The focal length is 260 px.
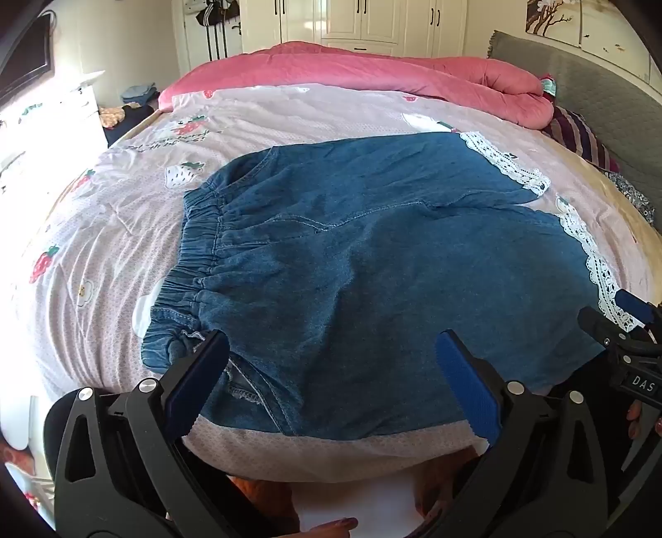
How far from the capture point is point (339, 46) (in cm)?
190.0

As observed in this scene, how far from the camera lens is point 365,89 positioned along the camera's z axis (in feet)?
2.049

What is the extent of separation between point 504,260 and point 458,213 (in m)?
0.071

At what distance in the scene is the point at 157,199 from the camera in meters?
0.273

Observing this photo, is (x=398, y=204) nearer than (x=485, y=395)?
No

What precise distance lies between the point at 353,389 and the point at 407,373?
37 millimetres

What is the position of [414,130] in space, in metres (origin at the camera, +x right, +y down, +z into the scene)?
(0.162, -0.259, 0.425)

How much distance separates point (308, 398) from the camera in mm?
128

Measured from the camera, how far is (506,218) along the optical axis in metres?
0.242

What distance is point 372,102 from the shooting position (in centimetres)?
52.5

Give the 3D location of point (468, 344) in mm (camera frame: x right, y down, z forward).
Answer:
(99, 58, 158)

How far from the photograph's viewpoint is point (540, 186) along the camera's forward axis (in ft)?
0.986

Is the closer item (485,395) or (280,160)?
(485,395)

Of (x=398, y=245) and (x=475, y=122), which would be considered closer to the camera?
(x=398, y=245)

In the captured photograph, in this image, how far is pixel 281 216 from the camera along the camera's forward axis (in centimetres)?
23.7

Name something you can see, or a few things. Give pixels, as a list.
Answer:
- bed [95, 257]

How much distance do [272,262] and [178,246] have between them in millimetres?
110

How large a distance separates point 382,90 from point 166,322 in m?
0.789
